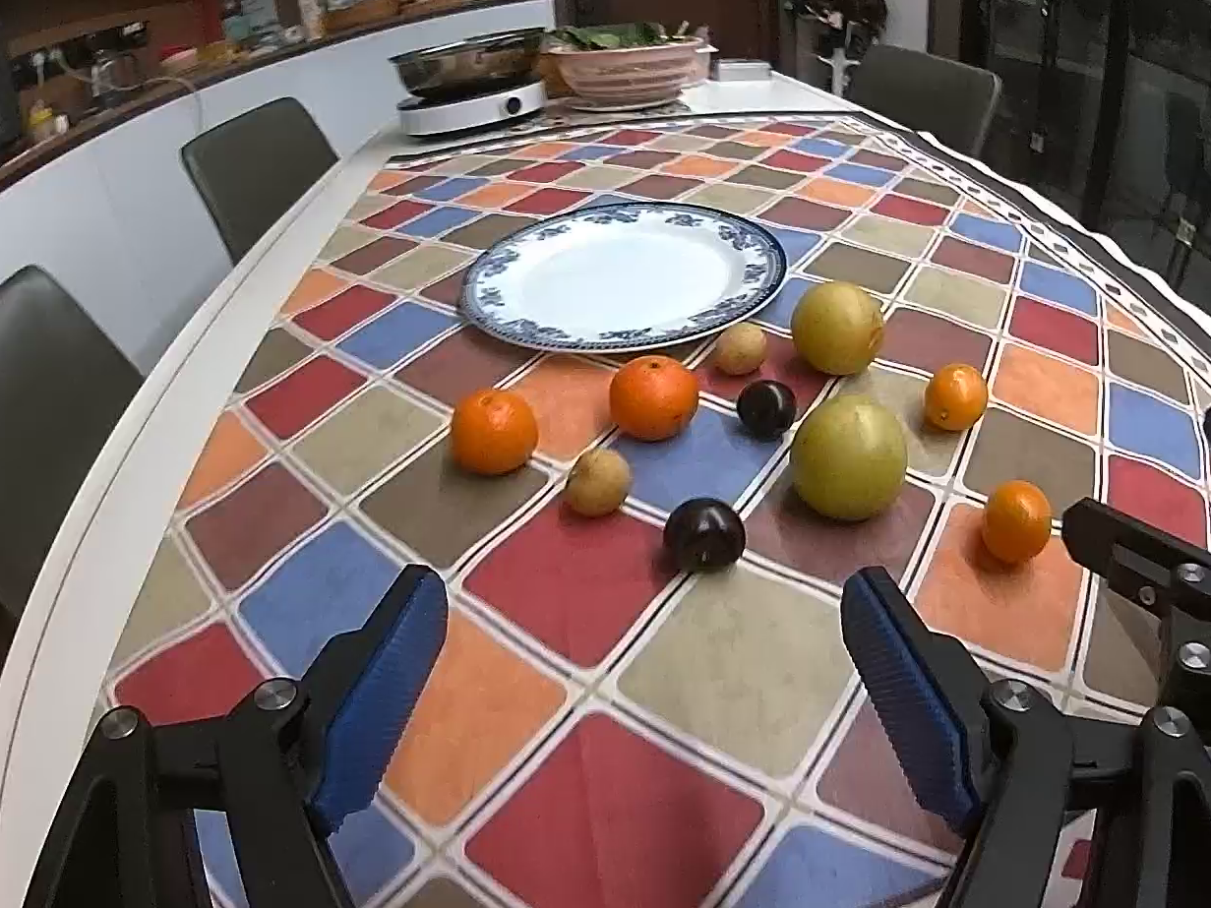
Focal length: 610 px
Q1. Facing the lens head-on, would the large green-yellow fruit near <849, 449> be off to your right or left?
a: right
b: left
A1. b

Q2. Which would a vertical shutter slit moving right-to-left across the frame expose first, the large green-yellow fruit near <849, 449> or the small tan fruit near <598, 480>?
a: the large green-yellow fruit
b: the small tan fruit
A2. a

